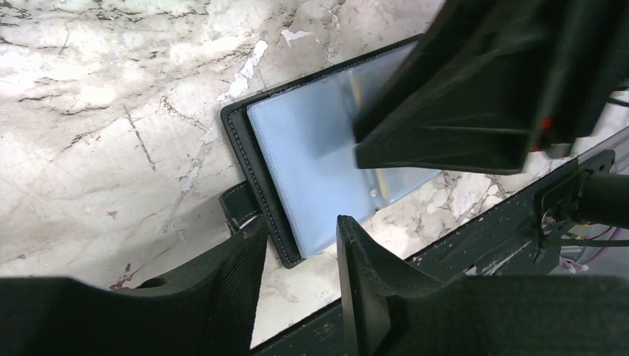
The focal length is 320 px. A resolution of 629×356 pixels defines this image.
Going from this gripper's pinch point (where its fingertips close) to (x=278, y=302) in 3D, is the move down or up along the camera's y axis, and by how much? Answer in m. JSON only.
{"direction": "down", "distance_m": 0.058}

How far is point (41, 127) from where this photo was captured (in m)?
0.131

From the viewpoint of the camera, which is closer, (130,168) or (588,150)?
(130,168)

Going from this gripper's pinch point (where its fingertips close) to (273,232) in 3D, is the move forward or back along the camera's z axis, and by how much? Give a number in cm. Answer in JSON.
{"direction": "forward", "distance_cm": 3.8}

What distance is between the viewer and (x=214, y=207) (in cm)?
17.3

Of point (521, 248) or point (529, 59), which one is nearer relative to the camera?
point (529, 59)

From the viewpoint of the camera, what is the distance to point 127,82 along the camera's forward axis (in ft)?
0.472

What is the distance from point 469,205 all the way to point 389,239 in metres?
0.100

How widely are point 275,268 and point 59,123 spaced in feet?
0.429

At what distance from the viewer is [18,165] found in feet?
0.423

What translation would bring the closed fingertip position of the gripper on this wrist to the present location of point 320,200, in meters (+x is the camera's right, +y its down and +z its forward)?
(0.009, -0.008, 0.042)

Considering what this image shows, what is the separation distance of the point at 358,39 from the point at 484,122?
0.334ft

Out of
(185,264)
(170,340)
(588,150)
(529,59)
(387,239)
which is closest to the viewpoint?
(170,340)

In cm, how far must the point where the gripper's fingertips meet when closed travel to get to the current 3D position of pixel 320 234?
4.8

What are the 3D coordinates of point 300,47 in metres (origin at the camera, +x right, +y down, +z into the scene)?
(-0.010, -0.078, 0.185)

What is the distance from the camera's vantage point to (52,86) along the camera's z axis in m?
0.131

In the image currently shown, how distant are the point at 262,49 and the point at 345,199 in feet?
0.327

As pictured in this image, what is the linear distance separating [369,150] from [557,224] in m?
0.342

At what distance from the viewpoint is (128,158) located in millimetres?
149

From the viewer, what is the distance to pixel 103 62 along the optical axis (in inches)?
5.45

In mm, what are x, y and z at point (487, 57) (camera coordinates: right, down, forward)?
(65, -48, 122)

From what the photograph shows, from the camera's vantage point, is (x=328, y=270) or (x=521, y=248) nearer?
(x=328, y=270)

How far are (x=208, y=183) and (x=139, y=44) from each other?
0.235 ft

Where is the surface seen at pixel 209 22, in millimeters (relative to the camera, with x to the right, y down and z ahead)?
(-54, -79, 158)

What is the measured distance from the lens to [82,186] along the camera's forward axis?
0.141m

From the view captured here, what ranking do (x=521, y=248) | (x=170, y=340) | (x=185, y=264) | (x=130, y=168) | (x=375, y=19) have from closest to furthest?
(x=170, y=340), (x=185, y=264), (x=130, y=168), (x=375, y=19), (x=521, y=248)

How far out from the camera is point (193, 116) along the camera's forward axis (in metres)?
0.161
